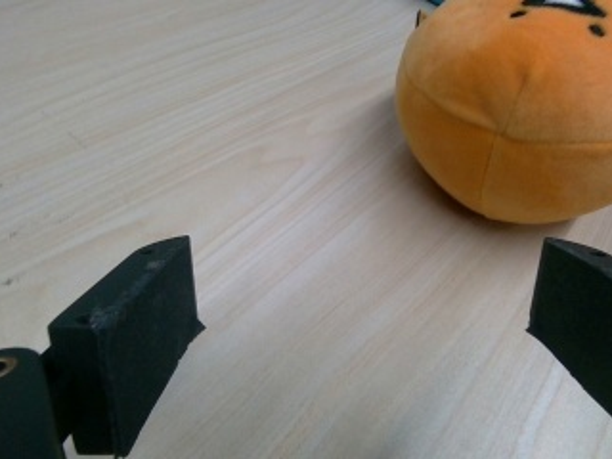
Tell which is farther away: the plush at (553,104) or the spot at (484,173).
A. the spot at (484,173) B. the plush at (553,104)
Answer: A
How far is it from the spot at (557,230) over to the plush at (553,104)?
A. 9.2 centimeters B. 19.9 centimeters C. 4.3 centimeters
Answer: A
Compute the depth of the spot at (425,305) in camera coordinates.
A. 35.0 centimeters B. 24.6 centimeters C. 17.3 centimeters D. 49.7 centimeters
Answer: C
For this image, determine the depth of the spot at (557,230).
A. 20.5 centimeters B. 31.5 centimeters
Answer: A
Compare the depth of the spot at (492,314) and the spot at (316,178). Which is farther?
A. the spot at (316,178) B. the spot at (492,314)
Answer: A
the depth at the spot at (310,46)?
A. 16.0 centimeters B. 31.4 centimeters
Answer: B
